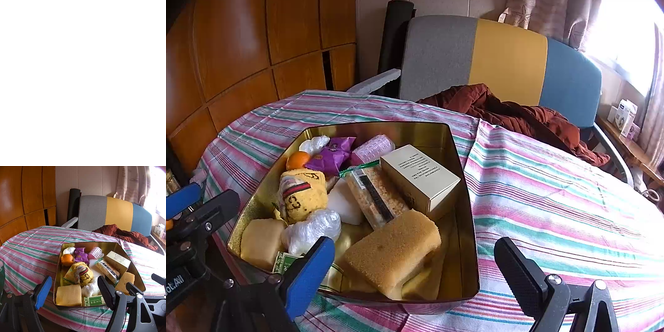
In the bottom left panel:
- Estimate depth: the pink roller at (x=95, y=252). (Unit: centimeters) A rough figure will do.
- approx. 33 centimeters
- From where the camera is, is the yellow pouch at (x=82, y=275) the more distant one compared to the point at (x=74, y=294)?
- yes
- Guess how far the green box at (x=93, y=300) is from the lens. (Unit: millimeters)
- approx. 163 millimeters
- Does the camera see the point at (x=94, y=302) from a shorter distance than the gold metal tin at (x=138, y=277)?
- yes
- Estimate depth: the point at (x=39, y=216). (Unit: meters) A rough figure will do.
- approx. 0.89 meters
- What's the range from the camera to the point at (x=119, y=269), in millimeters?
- approx. 260 millimeters
